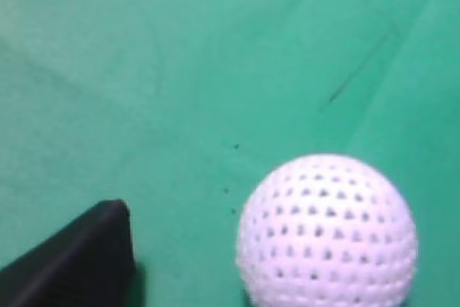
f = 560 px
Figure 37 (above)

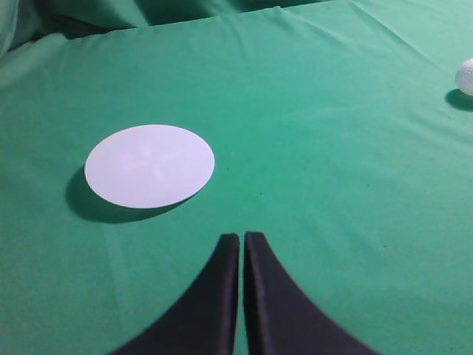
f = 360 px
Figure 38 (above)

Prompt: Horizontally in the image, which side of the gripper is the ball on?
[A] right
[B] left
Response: [A] right

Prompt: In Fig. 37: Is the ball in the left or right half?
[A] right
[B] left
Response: [A] right

